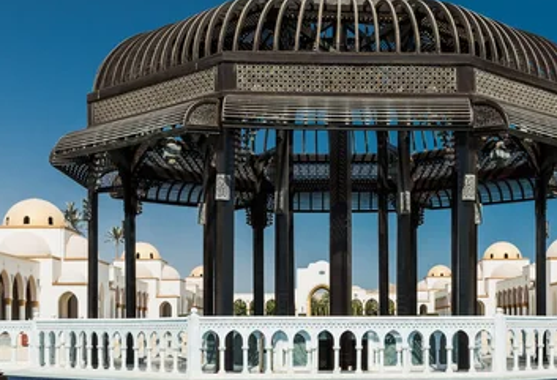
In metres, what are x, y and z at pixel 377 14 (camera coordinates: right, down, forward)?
(1.34, -2.37, 13.72)

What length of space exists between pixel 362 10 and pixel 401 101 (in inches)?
80.9

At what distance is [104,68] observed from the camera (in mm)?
15168

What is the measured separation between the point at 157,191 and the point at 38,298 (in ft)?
133

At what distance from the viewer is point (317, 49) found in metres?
13.3

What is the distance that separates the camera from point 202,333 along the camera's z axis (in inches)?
468

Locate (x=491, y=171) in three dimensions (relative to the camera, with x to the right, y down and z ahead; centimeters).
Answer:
(394, -35, 1862)

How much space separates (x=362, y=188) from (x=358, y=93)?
767 cm

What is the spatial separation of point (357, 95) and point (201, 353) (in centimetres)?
380

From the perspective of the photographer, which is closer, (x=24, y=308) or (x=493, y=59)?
(x=493, y=59)

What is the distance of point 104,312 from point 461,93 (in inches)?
1977

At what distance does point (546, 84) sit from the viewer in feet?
46.2

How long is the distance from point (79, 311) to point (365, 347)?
160ft

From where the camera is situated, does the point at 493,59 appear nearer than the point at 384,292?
Yes

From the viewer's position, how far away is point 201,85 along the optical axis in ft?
43.7

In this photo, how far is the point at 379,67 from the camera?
13.0m

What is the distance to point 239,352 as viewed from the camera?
13.9 metres

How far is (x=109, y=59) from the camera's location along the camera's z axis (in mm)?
15190

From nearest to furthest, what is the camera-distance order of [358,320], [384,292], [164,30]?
1. [358,320]
2. [164,30]
3. [384,292]

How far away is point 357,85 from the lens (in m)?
13.0

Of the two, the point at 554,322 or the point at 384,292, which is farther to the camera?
the point at 384,292

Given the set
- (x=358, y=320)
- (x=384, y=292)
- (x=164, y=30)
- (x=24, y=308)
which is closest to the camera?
(x=358, y=320)

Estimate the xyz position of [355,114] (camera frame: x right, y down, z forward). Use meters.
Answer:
(0.96, -0.94, 12.55)
